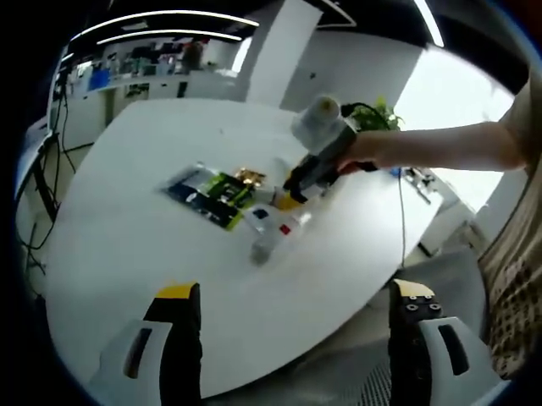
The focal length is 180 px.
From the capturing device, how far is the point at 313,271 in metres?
0.253

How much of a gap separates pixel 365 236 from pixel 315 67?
3.339 metres

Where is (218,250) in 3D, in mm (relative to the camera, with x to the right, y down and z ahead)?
(-93, 57, 224)

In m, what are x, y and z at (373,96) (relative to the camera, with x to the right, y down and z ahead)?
(1.209, -1.592, 1.997)

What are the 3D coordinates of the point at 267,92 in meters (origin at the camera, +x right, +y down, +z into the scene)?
(-0.336, -1.838, 2.417)

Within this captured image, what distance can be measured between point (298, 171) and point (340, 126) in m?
0.139

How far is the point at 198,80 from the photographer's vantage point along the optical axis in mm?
881

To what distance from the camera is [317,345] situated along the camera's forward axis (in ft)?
0.556

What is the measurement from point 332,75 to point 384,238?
9.923 ft

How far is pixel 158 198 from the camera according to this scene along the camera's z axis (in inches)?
9.57

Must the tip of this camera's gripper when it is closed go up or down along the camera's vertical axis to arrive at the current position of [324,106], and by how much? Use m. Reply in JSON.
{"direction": "up", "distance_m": 0.167}

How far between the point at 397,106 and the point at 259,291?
2.618 m

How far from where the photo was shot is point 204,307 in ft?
0.529

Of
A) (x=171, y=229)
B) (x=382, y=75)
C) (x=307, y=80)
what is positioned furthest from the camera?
(x=307, y=80)

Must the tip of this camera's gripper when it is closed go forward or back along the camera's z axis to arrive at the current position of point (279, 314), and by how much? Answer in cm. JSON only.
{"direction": "forward", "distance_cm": 6.3}

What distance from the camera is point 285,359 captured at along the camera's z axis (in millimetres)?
146

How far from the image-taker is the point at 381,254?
1.103 feet

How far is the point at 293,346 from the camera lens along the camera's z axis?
160 mm

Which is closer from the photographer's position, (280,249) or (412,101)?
(280,249)

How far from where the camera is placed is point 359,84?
6.775 ft

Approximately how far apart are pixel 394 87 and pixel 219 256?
273.8cm

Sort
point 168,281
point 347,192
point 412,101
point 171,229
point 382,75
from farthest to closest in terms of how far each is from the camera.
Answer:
point 382,75 → point 412,101 → point 347,192 → point 171,229 → point 168,281

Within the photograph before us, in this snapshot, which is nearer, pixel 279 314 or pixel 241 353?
pixel 241 353

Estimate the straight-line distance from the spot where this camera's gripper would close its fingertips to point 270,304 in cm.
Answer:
9.8

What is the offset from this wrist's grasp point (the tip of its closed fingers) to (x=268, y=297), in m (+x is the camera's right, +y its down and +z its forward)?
(-0.021, 0.059, 0.076)

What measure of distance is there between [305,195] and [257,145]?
0.320 metres
